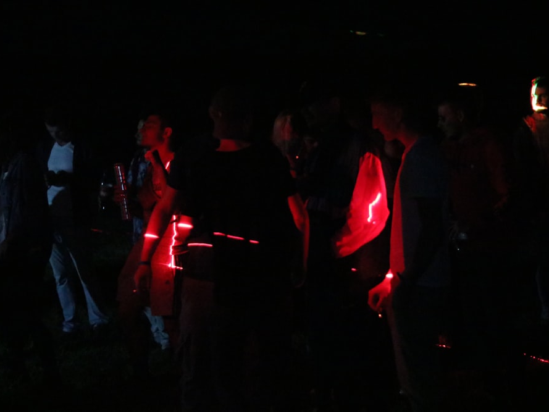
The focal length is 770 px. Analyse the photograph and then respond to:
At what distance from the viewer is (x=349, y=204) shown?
4.66 m

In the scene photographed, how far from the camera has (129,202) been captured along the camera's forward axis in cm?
553

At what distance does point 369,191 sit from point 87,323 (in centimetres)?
380

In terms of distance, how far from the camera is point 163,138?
218 inches

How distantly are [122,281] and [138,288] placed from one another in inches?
34.9

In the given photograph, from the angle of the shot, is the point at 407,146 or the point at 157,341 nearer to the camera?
the point at 407,146

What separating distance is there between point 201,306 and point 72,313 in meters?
3.47

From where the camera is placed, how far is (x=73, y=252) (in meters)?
7.09

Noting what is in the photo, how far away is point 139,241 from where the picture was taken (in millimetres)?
5259

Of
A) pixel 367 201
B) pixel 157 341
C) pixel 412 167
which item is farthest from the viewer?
pixel 157 341

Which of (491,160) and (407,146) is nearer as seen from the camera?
(407,146)

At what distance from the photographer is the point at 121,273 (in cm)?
524

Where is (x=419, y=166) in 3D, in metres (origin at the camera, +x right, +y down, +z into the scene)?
(0.71, -0.19, 3.78)

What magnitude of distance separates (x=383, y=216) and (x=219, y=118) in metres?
1.31

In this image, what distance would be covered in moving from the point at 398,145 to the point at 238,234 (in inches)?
107

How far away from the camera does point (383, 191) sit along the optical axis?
4.71 meters

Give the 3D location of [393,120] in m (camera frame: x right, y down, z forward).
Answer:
(0.62, -0.45, 4.05)

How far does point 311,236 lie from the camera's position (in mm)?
4782

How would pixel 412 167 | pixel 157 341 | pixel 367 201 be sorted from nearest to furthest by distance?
pixel 412 167, pixel 367 201, pixel 157 341

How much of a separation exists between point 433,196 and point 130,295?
2298 mm

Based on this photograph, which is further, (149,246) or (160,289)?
(160,289)

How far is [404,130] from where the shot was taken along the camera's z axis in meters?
4.01

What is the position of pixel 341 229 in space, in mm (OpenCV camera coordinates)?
(406, 143, 4704)
